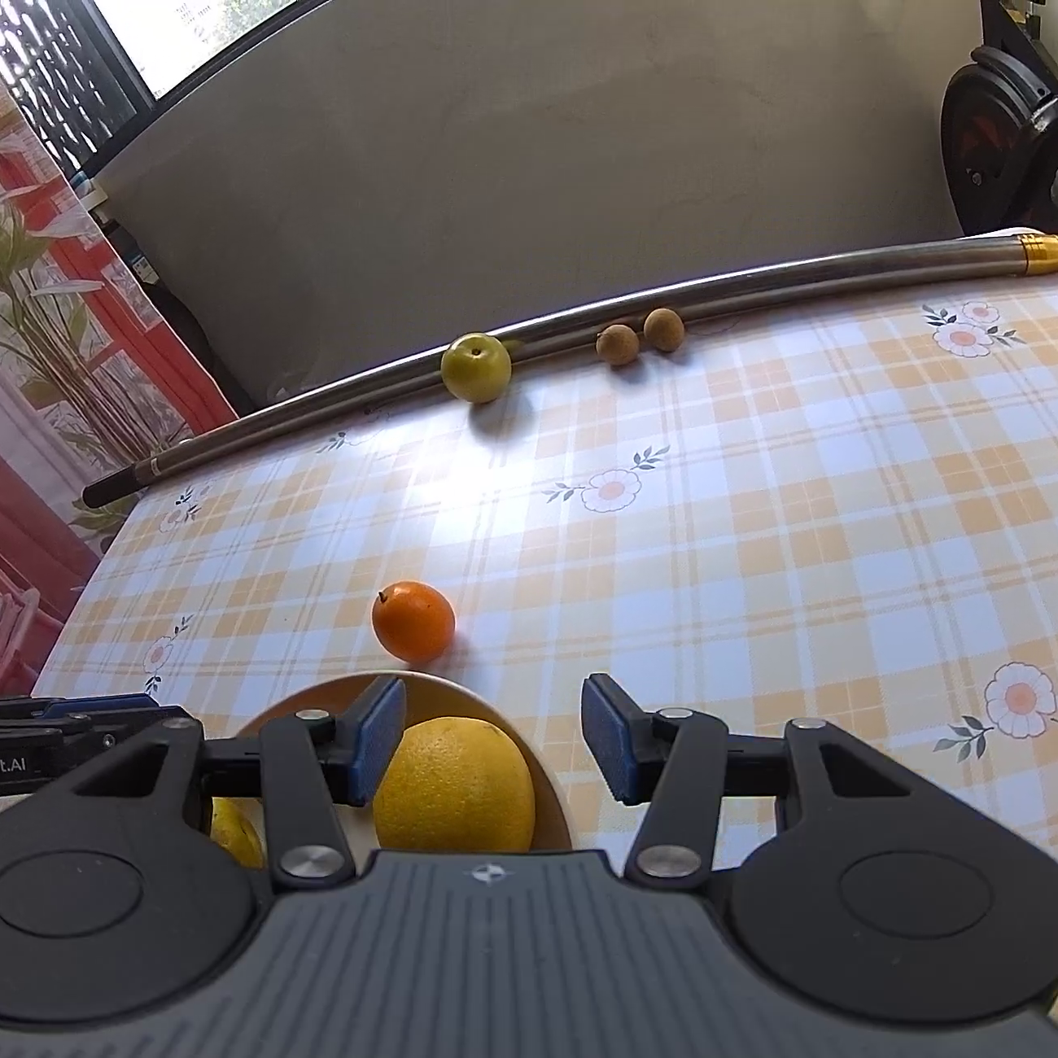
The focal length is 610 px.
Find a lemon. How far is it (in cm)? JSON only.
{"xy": [454, 788], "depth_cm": 17.5}
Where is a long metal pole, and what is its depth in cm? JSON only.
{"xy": [965, 251], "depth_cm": 28.1}
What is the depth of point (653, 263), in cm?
128.6
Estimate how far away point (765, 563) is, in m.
0.237
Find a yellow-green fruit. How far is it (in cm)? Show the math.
Position in the image: (477, 361)
Opposite edges: (441, 368), (511, 368)
Size in pixels = 511 - 441 = 70 px
Physical size ≈ 4.6 cm
Distance from the camera = focal length × physical size / size in pixels = 610 × 4.6 / 70 = 40.1 cm
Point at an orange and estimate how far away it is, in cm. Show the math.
Position in the image: (413, 622)
Opposite edges: (372, 608), (452, 635)
Size in pixels = √((452 - 372)² + (635 - 608)²) = 84 px
Physical size ≈ 3.7 cm
Distance from the camera = focal length × physical size / size in pixels = 610 × 3.7 / 84 = 26.9 cm
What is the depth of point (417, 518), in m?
0.356
